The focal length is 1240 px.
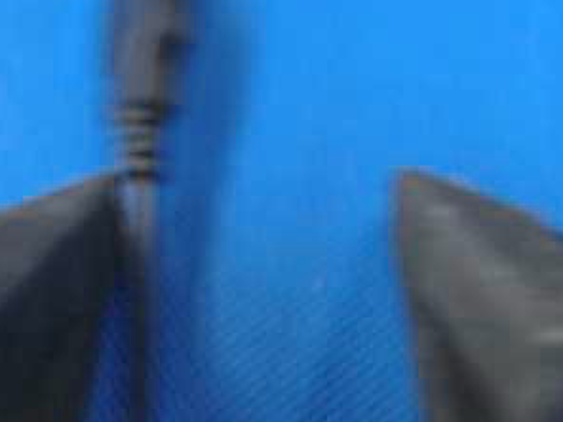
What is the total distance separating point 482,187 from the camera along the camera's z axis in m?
0.16

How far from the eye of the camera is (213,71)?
0.17m

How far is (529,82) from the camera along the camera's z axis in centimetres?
17.0

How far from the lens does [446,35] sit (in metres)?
0.17

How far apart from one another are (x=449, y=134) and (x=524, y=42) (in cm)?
1.8

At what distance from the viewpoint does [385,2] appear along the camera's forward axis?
17.4cm

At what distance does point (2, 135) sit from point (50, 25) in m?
0.02

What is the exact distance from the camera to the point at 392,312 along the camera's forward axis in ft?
0.56

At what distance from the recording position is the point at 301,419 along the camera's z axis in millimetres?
151

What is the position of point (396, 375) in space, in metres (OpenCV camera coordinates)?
(0.016, 0.022, 0.168)

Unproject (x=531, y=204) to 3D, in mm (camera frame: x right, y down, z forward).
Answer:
(33, -1, 163)

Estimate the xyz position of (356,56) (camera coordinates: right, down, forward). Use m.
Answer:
(0.010, -0.021, 0.171)

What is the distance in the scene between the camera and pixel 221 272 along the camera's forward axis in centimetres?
17.3

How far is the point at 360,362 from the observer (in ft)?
0.55

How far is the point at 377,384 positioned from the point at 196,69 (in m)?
0.05

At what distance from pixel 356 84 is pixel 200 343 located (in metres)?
0.04

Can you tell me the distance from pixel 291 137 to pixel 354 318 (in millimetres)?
27

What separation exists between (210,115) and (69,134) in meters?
0.02
